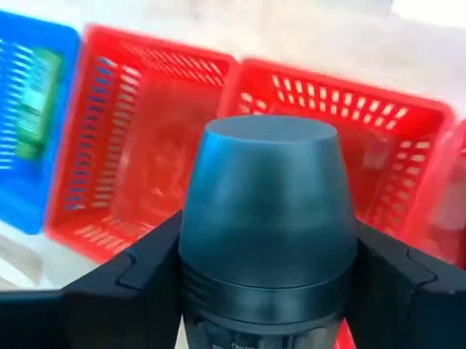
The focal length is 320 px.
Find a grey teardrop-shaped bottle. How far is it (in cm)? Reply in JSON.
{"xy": [268, 243], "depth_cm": 6.7}
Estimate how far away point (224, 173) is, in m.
0.070
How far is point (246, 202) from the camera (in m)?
0.068
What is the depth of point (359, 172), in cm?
20.8
